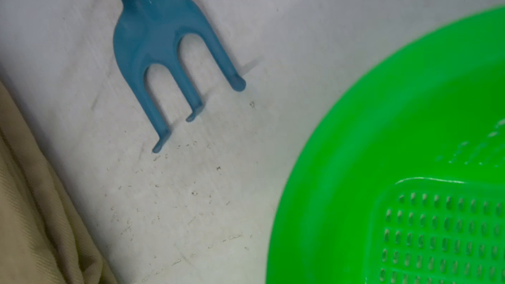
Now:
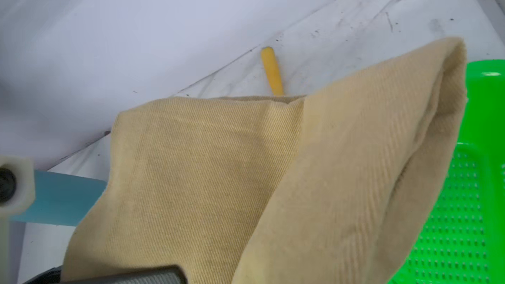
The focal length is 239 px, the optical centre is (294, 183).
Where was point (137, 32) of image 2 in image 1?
out of view
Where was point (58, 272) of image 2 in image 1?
moved
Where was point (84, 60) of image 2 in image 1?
out of view
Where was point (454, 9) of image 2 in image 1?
out of view
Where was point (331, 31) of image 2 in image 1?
out of view
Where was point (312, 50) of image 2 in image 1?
out of view
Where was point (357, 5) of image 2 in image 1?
out of view
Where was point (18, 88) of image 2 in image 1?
out of view
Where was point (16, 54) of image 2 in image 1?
out of view
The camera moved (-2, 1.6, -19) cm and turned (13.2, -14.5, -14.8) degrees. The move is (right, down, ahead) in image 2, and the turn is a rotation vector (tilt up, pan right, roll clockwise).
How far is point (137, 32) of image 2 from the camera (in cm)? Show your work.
Match in image 1: out of view, so can't triangulate
Depth ≈ 39.6 cm
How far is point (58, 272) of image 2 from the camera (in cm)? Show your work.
Match in image 1: it moved, so can't triangulate
Depth ≈ 14.5 cm
